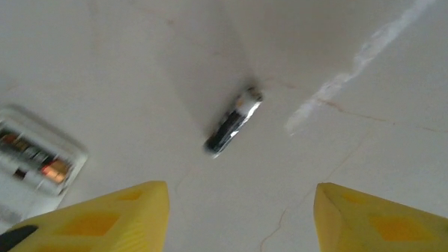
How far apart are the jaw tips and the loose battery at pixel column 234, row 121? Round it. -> 5 centimetres
